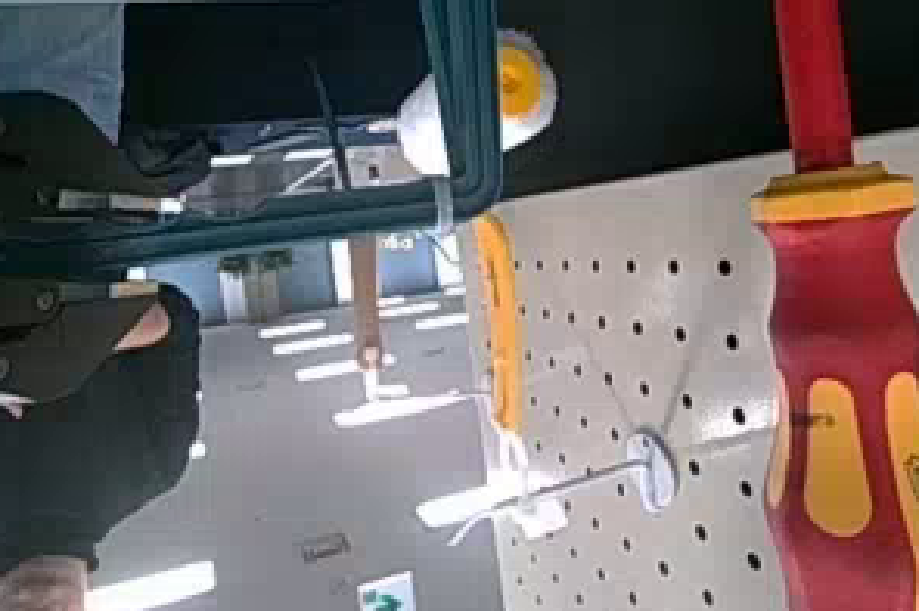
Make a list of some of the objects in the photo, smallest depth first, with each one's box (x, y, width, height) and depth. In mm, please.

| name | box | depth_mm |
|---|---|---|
| white and yellow brush | [394, 31, 165, 146] | 262 |
| white metal hook | [447, 431, 233, 115] | 321 |

